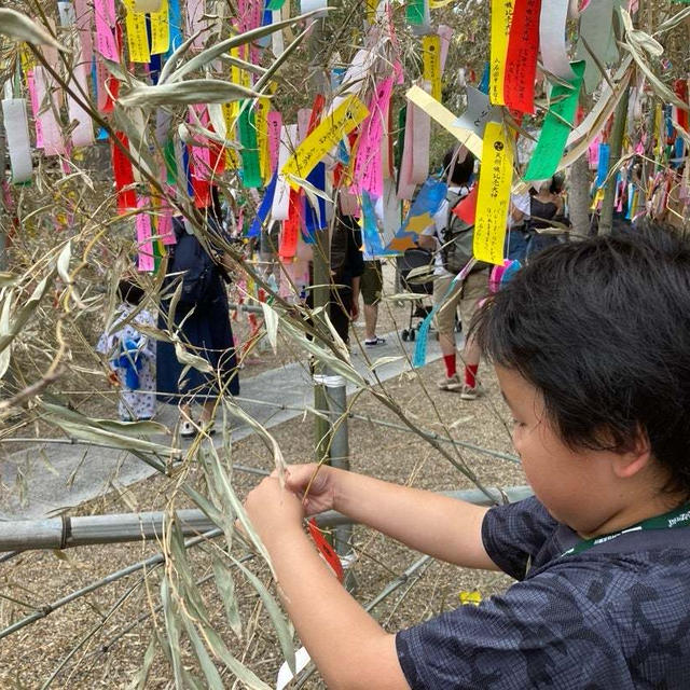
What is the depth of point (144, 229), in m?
1.981
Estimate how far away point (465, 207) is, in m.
1.412
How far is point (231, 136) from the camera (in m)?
1.671
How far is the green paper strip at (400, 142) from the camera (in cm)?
183.1
